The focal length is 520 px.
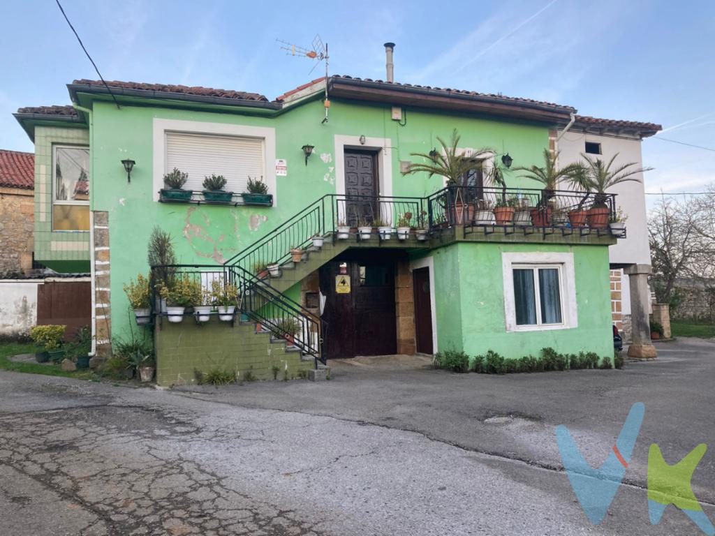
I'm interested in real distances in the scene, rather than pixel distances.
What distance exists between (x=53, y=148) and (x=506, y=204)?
9323 mm

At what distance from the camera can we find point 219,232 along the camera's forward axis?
10227 mm

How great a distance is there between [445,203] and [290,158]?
338 cm

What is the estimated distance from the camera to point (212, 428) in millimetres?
5496

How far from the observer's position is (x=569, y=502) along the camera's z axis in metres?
3.62

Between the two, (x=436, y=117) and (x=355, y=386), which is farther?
(x=436, y=117)

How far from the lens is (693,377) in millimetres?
9234

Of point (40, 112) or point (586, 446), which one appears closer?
point (586, 446)

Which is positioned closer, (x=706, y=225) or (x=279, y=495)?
(x=279, y=495)

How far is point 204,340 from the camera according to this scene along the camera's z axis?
325 inches

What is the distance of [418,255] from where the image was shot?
38.2ft

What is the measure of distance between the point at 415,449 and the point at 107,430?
3203 mm

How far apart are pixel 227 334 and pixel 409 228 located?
14.0ft

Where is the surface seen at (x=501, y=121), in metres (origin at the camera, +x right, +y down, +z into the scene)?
(3.49, -3.54, 12.55)

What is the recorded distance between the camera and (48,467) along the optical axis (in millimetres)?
4250

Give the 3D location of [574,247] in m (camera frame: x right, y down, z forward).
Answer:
(4.57, -0.43, 10.94)

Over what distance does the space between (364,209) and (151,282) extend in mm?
5027

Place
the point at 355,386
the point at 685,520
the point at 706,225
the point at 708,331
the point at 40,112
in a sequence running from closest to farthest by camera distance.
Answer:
the point at 685,520 → the point at 355,386 → the point at 40,112 → the point at 708,331 → the point at 706,225

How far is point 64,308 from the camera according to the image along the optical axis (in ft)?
48.6

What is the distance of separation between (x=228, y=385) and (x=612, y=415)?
536 cm

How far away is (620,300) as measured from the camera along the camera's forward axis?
15.7 meters

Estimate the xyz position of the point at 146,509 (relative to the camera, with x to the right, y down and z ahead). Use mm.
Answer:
(-1401, 1600, 3441)

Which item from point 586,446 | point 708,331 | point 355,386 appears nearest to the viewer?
point 586,446
